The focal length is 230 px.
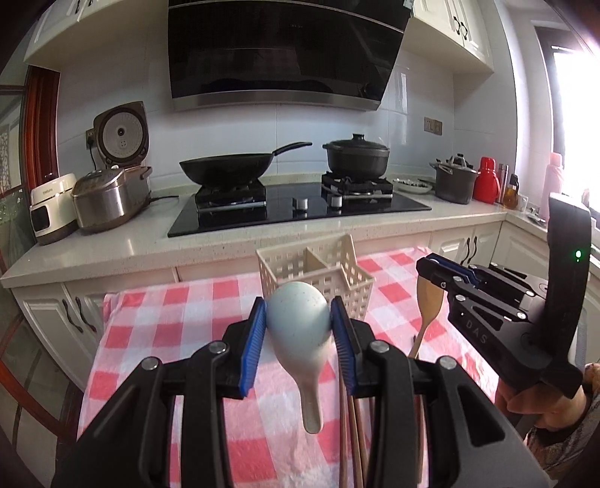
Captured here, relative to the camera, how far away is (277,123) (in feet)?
3.04

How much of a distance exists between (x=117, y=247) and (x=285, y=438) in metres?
0.55

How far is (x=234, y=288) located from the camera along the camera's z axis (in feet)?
1.57

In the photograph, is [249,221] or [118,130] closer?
[249,221]

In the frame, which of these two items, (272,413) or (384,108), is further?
(384,108)

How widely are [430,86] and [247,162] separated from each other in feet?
4.29

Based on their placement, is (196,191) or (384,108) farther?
(384,108)

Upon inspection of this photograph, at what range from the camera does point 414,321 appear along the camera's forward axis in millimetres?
375

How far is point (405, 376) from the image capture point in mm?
61

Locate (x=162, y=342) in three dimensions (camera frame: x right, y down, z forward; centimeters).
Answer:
(-23.7, 16.4, 32.6)

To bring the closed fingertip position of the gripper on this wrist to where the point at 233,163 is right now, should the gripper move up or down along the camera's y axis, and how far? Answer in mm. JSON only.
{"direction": "up", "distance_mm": 261}

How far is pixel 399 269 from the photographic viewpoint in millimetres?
539

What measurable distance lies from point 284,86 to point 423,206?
0.69m

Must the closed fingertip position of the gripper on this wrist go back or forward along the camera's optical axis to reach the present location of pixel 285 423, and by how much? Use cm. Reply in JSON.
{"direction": "forward", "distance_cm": 9.1}

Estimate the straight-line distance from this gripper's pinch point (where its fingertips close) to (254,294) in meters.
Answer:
0.35

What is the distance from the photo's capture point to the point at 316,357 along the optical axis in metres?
0.11

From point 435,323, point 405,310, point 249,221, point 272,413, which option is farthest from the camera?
point 249,221

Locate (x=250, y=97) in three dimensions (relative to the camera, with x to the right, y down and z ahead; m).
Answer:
(-0.192, -0.595, 0.766)

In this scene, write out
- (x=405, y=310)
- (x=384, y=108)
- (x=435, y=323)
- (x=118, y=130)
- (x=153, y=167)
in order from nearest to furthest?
(x=435, y=323), (x=405, y=310), (x=118, y=130), (x=153, y=167), (x=384, y=108)

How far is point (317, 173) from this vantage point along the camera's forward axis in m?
1.08

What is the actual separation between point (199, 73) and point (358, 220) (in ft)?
2.51

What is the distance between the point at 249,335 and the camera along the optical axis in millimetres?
90

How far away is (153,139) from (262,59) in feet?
1.86

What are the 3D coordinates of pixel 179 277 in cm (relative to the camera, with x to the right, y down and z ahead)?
(-28.0, 7.2, 48.7)

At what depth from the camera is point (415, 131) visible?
1.13 metres

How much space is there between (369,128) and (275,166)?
0.54m

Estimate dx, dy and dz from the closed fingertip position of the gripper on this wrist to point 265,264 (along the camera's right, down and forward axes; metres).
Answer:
(-0.040, -0.014, 0.147)
